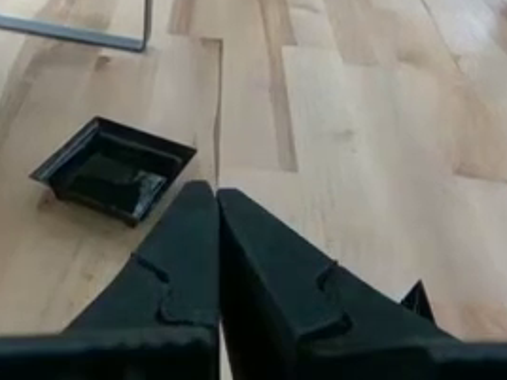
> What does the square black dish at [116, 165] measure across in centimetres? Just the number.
6.2
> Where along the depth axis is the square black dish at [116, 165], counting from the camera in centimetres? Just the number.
32.6
